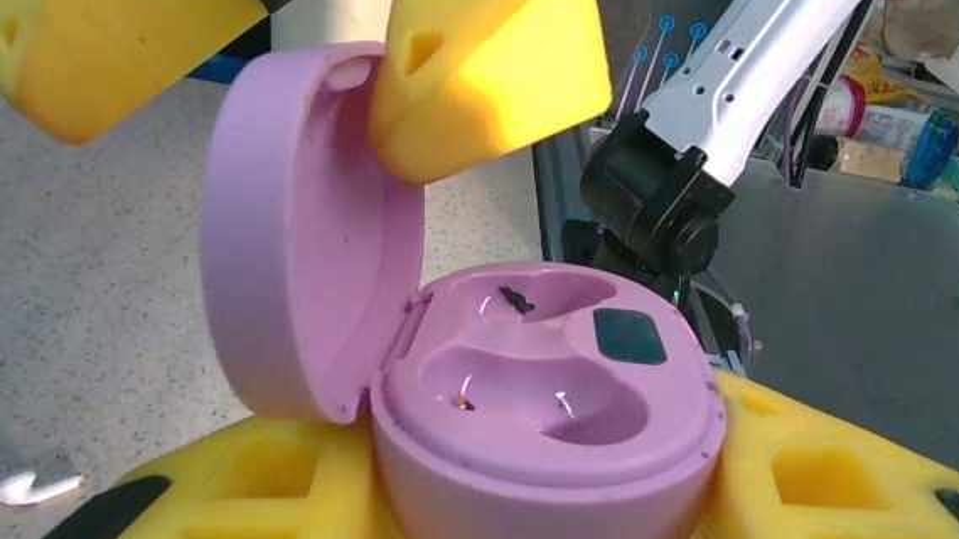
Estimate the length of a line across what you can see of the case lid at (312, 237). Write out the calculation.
Physical size ~ 3.6 cm
Opposite edges: (312, 48), (312, 416)
Apparent size = 416 - 48 = 368 px
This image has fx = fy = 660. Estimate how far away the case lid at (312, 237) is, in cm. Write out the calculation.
Distance = focal length * physical size / apparent size = 660 * 3.6 / 368 = 6.5 cm
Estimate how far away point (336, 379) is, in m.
0.066
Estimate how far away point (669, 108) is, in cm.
39.8
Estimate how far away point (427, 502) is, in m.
0.061
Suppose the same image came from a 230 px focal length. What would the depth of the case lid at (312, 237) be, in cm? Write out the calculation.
Distance = focal length * physical size / apparent size = 230 * 3.6 / 368 = 2.2 cm
